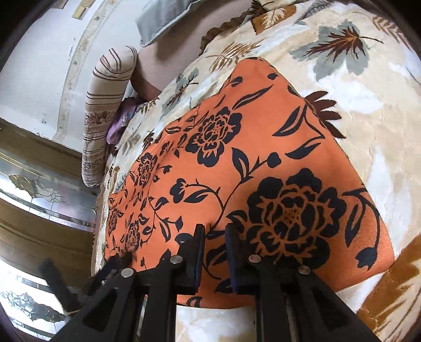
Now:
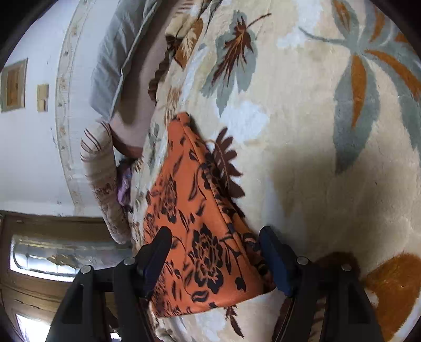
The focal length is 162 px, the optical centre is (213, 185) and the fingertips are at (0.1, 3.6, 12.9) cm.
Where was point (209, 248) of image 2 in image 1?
[304, 207]
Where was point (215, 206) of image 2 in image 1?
[339, 148]
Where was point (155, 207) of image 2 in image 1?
[168, 145]
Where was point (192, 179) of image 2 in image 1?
[292, 111]
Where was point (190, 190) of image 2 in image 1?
[281, 124]
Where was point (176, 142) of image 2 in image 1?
[256, 77]
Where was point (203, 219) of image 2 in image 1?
[305, 162]
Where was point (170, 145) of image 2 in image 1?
[230, 82]
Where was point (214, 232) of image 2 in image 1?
[331, 182]
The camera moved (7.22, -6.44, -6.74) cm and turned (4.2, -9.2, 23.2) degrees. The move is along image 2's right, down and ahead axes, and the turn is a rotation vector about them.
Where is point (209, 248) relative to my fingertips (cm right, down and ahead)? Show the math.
Match in image 1: (304, 207)
Lens distortion: significant, but it mostly cancels in the depth
Without the rotation = (304, 207) rotated by (-4.2, 9.2, -23.2) degrees = (346, 174)
Shift in x = 346 - 209 = 137 px
Pixels from centre = 346 - 213 = 133 px
Depth = (focal length * move right - pixels from centre * move ahead) / shift = (162 * 7.22 - 133 * (-6.74)) / 137 = (1169.64 - (-896.42)) / 137 = 2066.06 / 137 = 15.1 cm
Right of the camera: about -0.4 cm
Down from the camera: about 6.2 cm
Offset = (right, down, depth) - fingertips = (-0.4, 6.2, 15.1) - (0.1, 3.6, 12.9) = (-0.5, 2.6, 2.2) cm
Between the fingers? no
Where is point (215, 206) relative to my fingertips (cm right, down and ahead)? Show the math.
Match in image 1: (339, 148)
Lens distortion: too large to triangulate
Estimated depth: about 13.7 cm
Right of the camera = (x - centre x) * depth / focal length = (215 - 213) * 13.7 / 162 = 0.2 cm
Down from the camera = (y - centre y) * depth / focal length = (206 - 185) * 13.7 / 162 = 1.8 cm
Offset = (right, down, depth) - fingertips = (0.2, 1.8, 13.7) - (0.1, 3.6, 12.9) = (0.1, -1.8, 0.8) cm
Between the fingers? maybe
